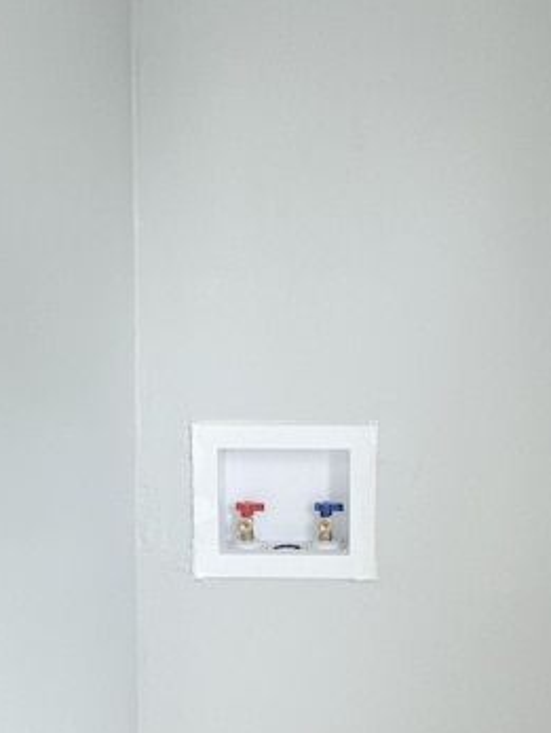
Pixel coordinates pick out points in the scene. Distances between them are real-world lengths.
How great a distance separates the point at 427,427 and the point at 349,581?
0.26 m

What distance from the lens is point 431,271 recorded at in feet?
7.65

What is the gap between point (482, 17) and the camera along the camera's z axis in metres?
2.31

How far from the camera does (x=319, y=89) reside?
232 cm

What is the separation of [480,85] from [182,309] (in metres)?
0.53

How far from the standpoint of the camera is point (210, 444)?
235cm

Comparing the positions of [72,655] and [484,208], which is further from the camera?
[484,208]

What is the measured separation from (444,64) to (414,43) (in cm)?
5

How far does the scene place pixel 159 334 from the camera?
7.70ft

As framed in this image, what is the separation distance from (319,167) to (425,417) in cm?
39

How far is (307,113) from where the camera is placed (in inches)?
91.5

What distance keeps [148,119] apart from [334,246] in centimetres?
32

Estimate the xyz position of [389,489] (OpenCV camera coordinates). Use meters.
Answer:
(0.17, 0.18, 2.36)

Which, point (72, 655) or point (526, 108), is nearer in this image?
point (72, 655)

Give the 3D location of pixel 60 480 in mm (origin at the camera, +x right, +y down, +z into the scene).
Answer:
(-247, 131, 1817)

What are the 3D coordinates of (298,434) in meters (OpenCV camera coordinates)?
(0.03, 0.10, 2.35)

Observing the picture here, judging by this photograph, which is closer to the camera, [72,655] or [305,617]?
[72,655]

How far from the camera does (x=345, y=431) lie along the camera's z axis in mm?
2346

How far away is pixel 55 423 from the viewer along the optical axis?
5.86 ft

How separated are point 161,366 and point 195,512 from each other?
0.22 meters

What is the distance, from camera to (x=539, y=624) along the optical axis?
2361mm
